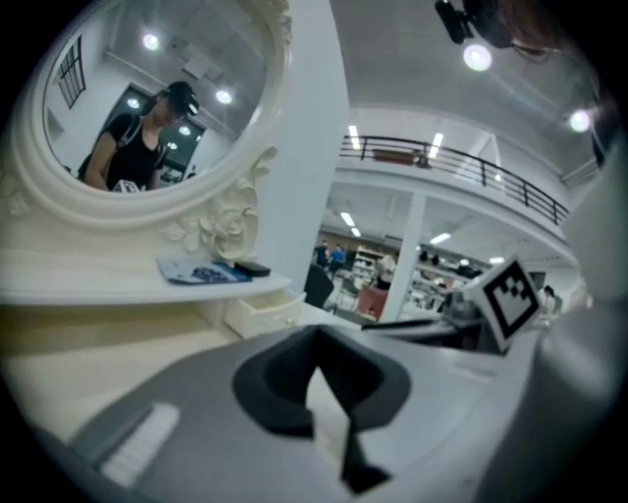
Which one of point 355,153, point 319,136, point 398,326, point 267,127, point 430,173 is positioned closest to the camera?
point 398,326

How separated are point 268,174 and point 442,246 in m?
4.607

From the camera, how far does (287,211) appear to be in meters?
0.526

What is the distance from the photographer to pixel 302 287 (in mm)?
873

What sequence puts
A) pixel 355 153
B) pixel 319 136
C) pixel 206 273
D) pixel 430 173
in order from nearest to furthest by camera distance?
pixel 206 273 → pixel 319 136 → pixel 430 173 → pixel 355 153

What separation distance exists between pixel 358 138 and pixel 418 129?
1.768 m

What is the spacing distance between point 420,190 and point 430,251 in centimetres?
121.5

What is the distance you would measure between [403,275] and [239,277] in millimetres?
2572

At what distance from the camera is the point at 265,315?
7.95 inches

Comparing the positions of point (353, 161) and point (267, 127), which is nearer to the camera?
point (267, 127)

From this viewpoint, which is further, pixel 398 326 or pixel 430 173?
pixel 430 173

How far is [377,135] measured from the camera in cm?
325.0

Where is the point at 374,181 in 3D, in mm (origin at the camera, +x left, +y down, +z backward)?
(-1098, -1270, -2504)

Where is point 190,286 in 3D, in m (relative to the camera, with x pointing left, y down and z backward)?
(0.171, 0.051, -0.165)

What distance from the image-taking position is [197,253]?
0.820ft

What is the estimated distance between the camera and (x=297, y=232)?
0.653 meters

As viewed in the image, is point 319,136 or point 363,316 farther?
point 363,316

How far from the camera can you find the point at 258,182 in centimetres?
35.1

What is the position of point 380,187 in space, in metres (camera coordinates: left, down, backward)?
(-1.202, -1.155, -2.494)

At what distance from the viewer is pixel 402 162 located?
96.12 inches

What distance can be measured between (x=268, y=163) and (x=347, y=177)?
2772mm

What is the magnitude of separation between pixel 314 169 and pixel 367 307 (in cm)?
265.4

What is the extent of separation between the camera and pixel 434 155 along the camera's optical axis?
229.9 centimetres
